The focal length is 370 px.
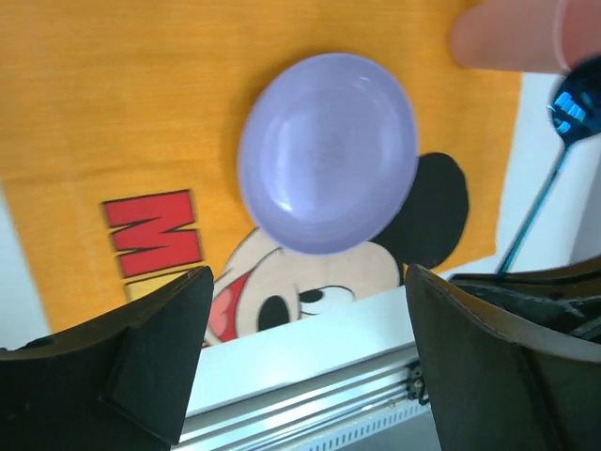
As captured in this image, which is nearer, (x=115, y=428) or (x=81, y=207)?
(x=115, y=428)

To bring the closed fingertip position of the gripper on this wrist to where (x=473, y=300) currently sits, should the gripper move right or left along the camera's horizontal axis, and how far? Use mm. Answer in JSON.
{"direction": "right", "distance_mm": 47}

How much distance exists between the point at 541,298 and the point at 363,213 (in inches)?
7.89

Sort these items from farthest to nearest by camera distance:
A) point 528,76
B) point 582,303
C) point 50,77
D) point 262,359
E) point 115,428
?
point 528,76 → point 262,359 → point 50,77 → point 582,303 → point 115,428

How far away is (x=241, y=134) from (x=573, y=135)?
0.826 ft

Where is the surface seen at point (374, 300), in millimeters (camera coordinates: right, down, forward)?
(91, 98, 487)

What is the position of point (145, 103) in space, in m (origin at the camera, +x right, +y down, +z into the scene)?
(-0.131, -0.100, 0.297)

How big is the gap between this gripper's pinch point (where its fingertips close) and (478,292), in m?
0.200

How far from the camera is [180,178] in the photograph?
328 millimetres

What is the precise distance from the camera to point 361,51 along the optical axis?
362mm

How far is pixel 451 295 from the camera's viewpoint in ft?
0.347

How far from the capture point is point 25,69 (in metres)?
0.258

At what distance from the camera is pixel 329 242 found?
40.4 centimetres

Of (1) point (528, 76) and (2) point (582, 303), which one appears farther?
(1) point (528, 76)

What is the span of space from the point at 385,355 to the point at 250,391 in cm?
20.9

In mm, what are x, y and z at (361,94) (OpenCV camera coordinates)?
(56, -133, 368)

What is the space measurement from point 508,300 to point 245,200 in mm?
232

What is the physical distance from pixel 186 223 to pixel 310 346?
0.755ft

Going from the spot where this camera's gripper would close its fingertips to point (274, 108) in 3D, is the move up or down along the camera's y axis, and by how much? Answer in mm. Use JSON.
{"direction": "up", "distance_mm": 126}

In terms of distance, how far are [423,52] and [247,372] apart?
0.415m

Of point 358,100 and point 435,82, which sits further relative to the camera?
point 435,82

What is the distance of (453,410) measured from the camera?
9.8 cm

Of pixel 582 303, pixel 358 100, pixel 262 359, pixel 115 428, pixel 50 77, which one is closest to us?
pixel 115 428

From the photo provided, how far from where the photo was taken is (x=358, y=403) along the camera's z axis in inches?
21.42

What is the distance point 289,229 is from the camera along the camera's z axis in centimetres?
38.4

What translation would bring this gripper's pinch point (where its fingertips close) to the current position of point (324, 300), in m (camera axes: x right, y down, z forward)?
(0.022, 0.071, 0.299)

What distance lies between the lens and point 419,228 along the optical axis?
477mm
